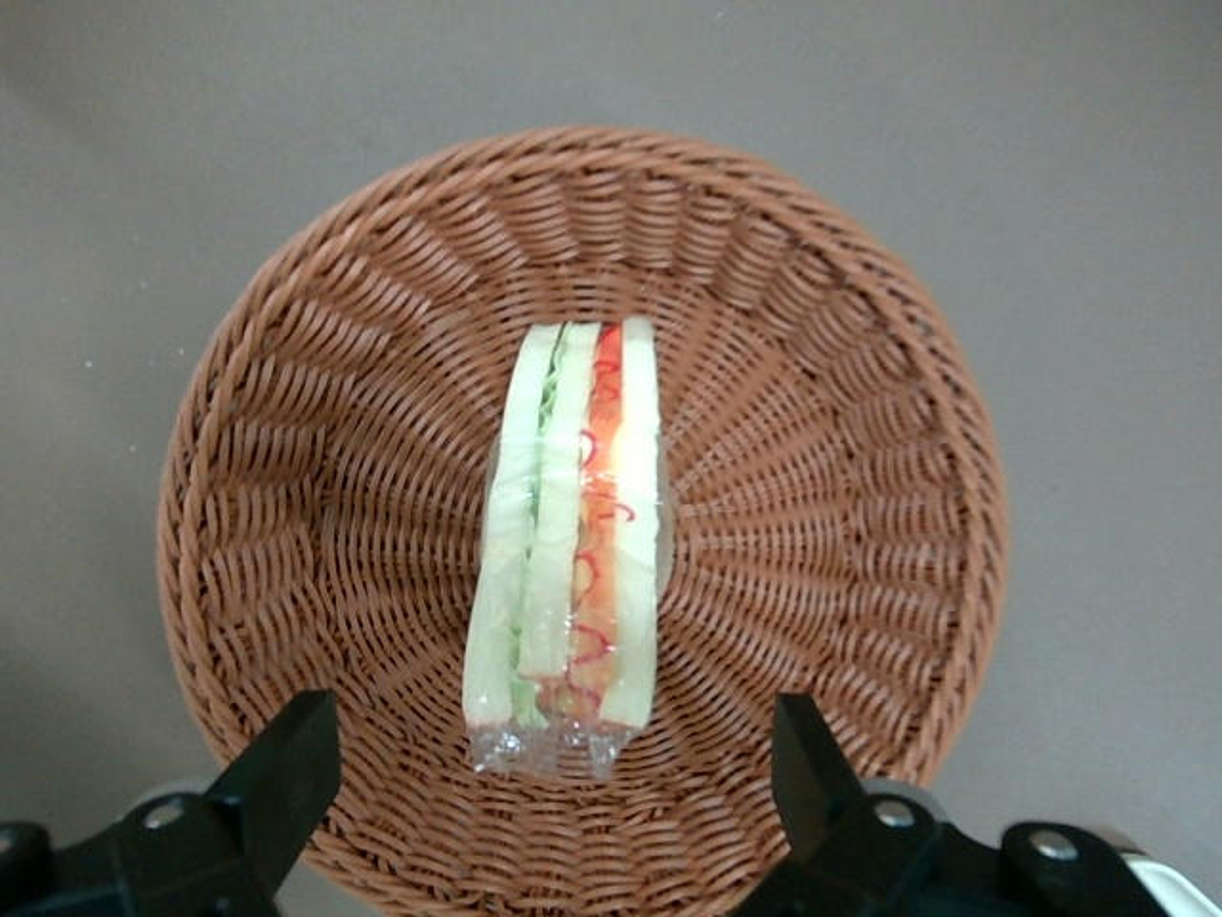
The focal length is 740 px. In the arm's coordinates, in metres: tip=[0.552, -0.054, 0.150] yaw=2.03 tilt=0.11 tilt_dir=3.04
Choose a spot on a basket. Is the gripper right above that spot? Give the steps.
Basket: pixel (837, 577)
Where the gripper would land: (561, 674)
Offset right in the picture ≈ 0.112 m
Offset up in the picture ≈ -0.004 m
Picture right, in the arm's axes = (cos(yaw), sin(yaw)) = (cos(2.03), sin(2.03)) = (-0.443, 0.896)
Picture up, in the arm's axes = (-sin(yaw), cos(yaw)) = (-0.896, -0.443)
Move = offset right × picture right + offset up × picture up = 0.112 × (-0.443, 0.896) + (-0.004) × (-0.896, -0.443) = (-0.046, 0.102) m
Target = tip + move = (0.552, -0.054) + (-0.046, 0.102) = (0.506, 0.048) m
Length of the move = √((-0.046)² + 0.102²) = 0.112 m
Lined up (within 0.02 m)? 0.112 ≥ 0.02, so no
